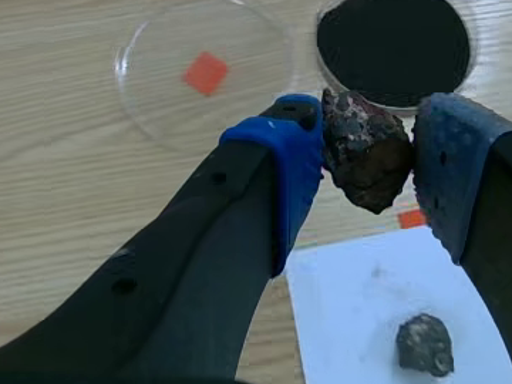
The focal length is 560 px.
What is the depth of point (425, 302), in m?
0.259
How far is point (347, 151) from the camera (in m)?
0.138
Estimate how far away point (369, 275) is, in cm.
26.2
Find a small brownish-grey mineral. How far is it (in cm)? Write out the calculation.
Location: (369, 157)
Opposite edges: (366, 99), (371, 210)
Apparent size = sqrt((371 - 366)**2 + (210 - 99)**2) = 111 px
True size ~ 2.9 cm
Depth = focal length * true size / apparent size = 560 * 2.9 / 111 = 14.6 cm
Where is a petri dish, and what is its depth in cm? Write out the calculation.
Location: (205, 66)
Opposite edges: (132, 119), (269, 17)
Apparent size = sqrt((269 - 132)**2 + (119 - 17)**2) = 171 px
True size ~ 9.2 cm
Depth = focal length * true size / apparent size = 560 * 9.2 / 171 = 30.1 cm
